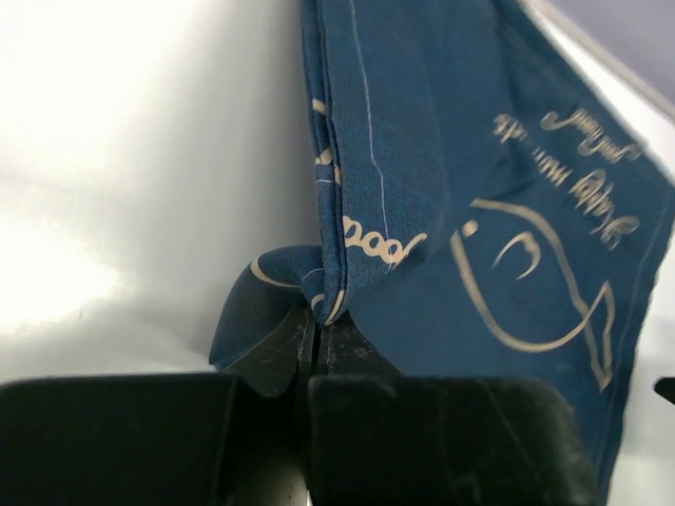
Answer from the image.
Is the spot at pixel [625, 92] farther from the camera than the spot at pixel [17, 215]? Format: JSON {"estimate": true}
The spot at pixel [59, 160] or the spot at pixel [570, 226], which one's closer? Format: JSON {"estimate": "spot at pixel [59, 160]"}
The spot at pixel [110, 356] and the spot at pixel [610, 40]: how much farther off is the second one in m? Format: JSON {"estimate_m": 0.289}
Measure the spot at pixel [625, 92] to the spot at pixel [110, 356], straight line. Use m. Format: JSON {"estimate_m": 0.626}
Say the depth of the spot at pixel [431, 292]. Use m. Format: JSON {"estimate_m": 0.277}
